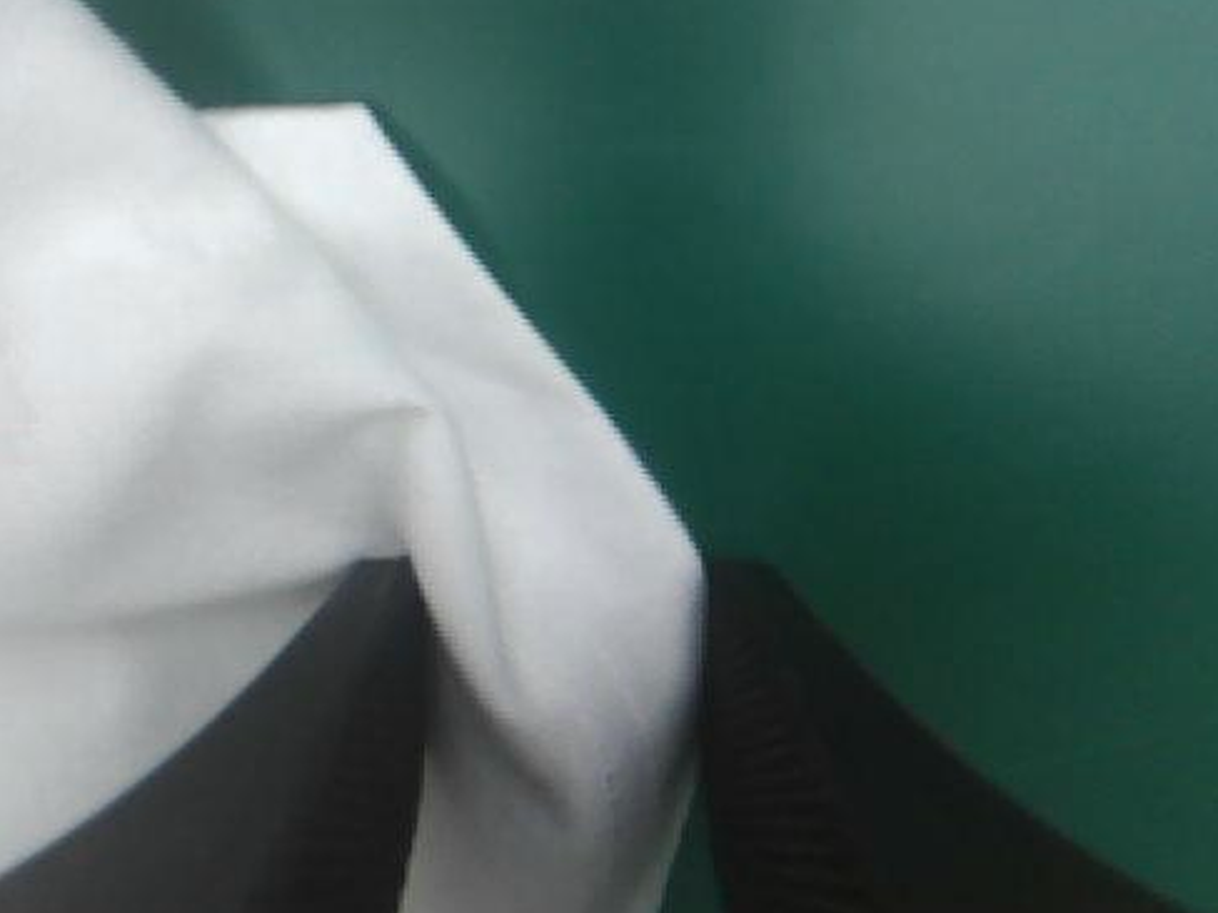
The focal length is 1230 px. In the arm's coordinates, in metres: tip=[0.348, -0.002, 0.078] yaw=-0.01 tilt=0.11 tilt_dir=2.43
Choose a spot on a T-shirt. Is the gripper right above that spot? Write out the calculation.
T-shirt: at (56, 410)
Going straight down, the gripper lands at: (565, 650)
Gap right in the image: about -0.045 m
Gap up in the image: about 0.026 m
Image right, in the arm's axes = (cos(yaw), sin(yaw)) = (cos(-0.01), sin(-0.01)) = (1.000, -0.010)
Image up, in the arm's axes = (-sin(yaw), cos(yaw)) = (0.010, 1.000)
Move = gap right * image right + gap up * image up = -0.045 * (1.000, -0.010) + 0.026 * (0.010, 1.000) = (-0.045, 0.026) m
Goal = tip + move = (0.348, -0.002) + (-0.045, 0.026) = (0.303, 0.024) m
Length of the move = sqrt((-0.045)^2 + 0.026^2) = 0.052 m
Lined up (within 0.02 m)? 0.052 >= 0.02, so no
